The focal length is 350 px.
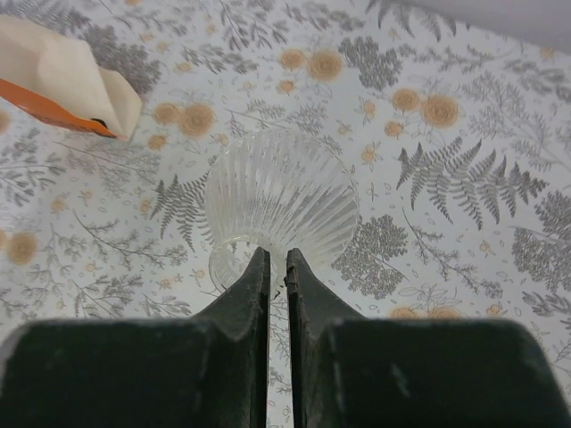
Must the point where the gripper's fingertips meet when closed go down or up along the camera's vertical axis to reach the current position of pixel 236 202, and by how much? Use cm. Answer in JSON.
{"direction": "up", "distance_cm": 2.5}

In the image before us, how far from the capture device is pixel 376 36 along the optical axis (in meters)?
0.428

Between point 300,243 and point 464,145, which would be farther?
point 464,145

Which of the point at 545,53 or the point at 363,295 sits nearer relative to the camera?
the point at 363,295

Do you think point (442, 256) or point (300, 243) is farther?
point (442, 256)

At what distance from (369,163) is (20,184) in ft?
1.435

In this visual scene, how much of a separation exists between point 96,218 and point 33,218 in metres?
0.086

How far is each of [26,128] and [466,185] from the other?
21.76 inches

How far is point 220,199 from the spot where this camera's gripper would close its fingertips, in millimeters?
72

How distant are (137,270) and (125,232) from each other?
0.162 ft

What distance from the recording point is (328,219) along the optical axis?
20.0 centimetres

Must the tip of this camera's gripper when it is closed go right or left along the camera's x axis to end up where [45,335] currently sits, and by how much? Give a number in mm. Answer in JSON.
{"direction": "left", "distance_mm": 21}

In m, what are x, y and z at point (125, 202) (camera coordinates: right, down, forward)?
(-0.192, -0.015, 0.422)

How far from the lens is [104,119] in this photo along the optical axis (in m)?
0.407

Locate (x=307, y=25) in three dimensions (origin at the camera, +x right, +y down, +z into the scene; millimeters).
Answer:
(30, -241, 441)

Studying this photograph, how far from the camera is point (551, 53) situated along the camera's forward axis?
0.399 m

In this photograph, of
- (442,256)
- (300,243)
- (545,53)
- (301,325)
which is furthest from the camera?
(545,53)

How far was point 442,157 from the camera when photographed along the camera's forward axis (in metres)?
0.389

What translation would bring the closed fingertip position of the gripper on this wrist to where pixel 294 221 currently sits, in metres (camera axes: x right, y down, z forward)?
(0.008, -0.014, 0.050)

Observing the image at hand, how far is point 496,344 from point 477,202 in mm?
392

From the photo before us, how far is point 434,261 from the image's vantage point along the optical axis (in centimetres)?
36.8

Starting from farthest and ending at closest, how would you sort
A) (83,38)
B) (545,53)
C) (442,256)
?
(83,38)
(545,53)
(442,256)

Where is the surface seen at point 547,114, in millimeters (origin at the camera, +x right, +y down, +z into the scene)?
(294, -112, 386)

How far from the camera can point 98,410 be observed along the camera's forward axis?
0.029 m

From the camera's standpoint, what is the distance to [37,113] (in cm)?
41.4

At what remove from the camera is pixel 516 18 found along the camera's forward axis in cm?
39.9

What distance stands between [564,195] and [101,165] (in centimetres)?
53.3
